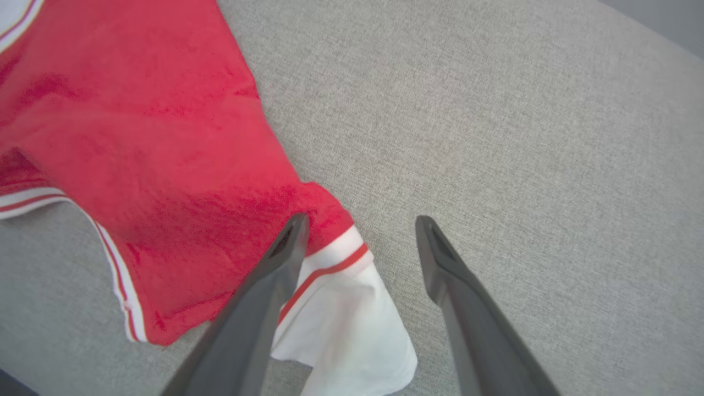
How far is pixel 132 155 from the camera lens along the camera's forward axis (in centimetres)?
13.1

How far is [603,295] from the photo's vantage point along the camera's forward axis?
0.553 feet

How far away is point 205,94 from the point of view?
16.3cm

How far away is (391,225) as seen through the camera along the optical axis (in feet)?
0.542

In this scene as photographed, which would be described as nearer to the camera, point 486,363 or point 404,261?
point 486,363

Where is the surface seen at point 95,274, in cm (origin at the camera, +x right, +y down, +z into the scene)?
(-15.1, 4.6, 15.4)

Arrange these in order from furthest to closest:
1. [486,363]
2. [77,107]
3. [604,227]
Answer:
[604,227]
[77,107]
[486,363]

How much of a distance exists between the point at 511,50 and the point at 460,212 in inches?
5.46

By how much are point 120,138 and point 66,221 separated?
7.6 centimetres

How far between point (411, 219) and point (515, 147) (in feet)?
0.297

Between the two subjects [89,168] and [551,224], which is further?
[551,224]

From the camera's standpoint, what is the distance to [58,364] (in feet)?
0.482

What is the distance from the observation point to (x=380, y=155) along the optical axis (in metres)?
0.173

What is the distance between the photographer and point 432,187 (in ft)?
0.562

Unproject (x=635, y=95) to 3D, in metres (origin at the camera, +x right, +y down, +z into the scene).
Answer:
(0.233, -0.083, 0.209)

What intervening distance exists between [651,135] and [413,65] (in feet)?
0.649

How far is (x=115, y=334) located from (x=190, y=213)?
0.094m

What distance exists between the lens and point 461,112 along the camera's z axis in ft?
0.607

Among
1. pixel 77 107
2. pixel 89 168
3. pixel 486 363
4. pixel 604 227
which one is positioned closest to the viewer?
pixel 486 363

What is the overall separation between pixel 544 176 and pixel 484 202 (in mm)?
50

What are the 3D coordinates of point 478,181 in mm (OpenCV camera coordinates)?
(83, -9, 175)

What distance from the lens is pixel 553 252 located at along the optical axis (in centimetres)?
17.0

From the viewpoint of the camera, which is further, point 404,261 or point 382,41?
point 382,41
